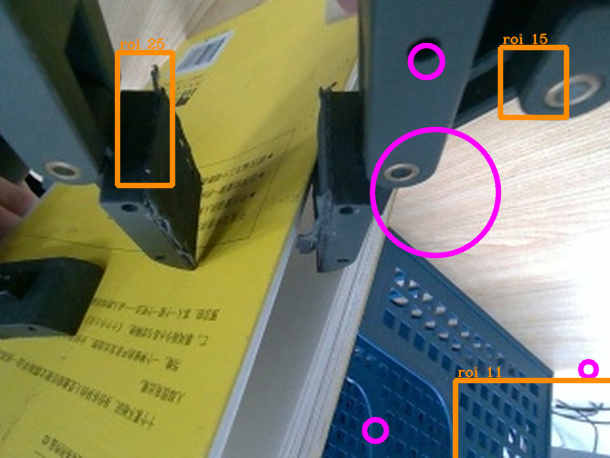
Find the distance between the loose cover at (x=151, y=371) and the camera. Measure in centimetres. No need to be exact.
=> 9 cm
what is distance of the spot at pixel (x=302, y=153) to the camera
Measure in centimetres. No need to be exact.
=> 10 cm
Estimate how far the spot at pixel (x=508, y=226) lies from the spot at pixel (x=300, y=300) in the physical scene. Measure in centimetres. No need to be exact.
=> 22 cm
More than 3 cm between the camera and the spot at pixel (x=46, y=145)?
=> yep
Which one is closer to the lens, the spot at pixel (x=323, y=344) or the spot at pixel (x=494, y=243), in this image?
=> the spot at pixel (x=323, y=344)
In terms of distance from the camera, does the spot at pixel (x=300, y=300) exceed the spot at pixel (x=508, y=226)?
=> nope
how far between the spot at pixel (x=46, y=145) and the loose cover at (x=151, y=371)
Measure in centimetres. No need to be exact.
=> 5 cm
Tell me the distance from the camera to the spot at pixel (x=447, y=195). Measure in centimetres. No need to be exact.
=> 28 cm
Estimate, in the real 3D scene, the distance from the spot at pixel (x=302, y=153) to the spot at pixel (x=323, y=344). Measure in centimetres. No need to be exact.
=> 5 cm
